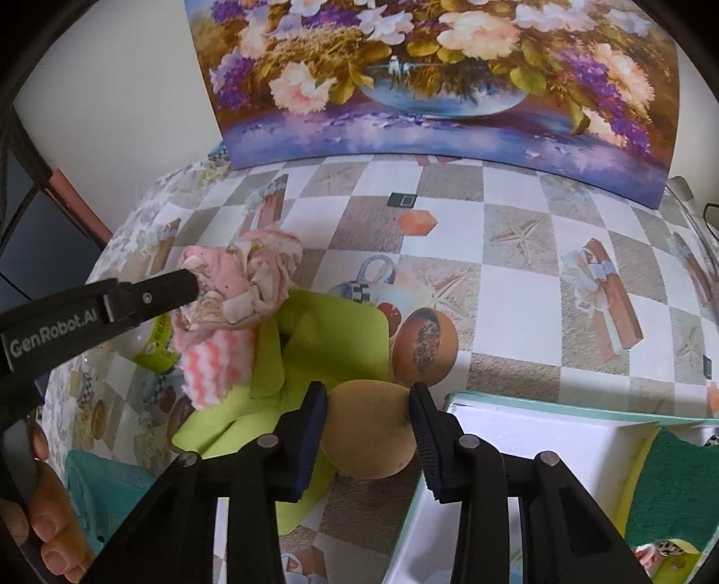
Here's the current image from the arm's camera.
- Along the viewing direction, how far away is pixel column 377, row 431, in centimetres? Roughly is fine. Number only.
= 11
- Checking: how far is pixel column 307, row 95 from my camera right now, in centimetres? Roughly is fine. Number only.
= 24
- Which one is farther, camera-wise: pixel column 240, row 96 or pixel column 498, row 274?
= pixel column 240, row 96
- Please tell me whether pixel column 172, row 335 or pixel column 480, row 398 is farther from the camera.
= pixel column 172, row 335
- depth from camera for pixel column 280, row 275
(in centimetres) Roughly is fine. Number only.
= 14
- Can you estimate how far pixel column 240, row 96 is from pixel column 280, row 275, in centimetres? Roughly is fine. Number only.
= 31
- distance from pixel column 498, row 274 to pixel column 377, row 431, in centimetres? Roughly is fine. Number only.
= 14
